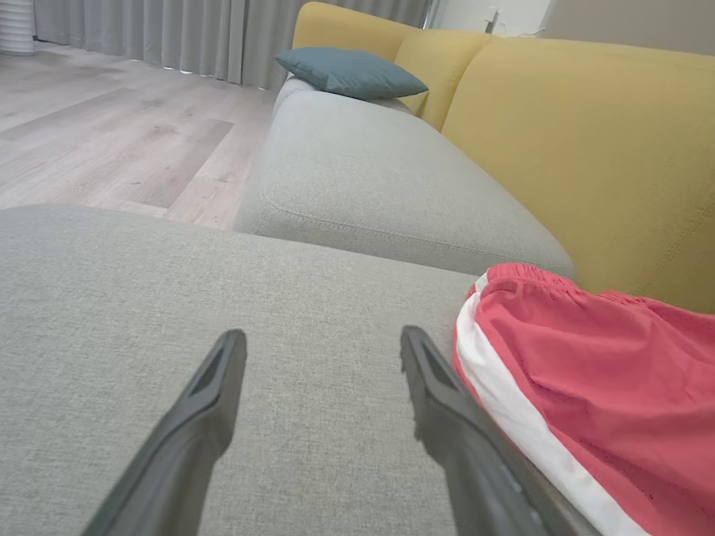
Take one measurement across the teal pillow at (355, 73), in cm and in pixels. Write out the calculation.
Actual span ≈ 63.9 cm
Endpoints: (278, 56), (426, 90)
Apparent span = √((426 − 278)² + (90 − 56)²) = 152 px
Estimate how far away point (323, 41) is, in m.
2.408
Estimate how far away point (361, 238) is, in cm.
56.9
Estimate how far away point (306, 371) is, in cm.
24.4
